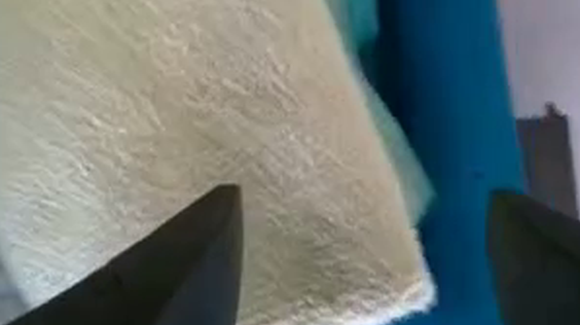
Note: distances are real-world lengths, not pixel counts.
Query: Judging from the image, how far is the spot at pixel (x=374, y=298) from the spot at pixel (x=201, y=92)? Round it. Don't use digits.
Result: Six centimetres.
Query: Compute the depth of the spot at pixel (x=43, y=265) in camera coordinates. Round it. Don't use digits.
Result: Fifteen centimetres.
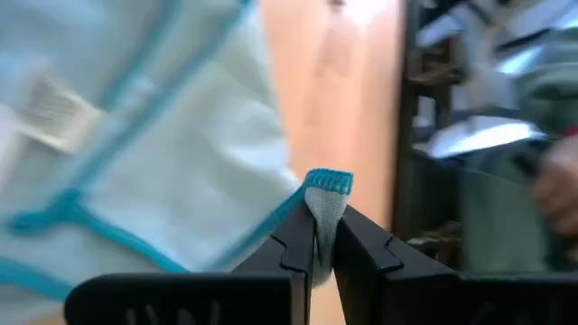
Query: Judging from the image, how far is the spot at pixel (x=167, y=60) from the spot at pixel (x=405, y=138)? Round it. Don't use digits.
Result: Twenty centimetres.
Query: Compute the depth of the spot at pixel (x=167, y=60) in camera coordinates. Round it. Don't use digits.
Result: Seventeen centimetres.
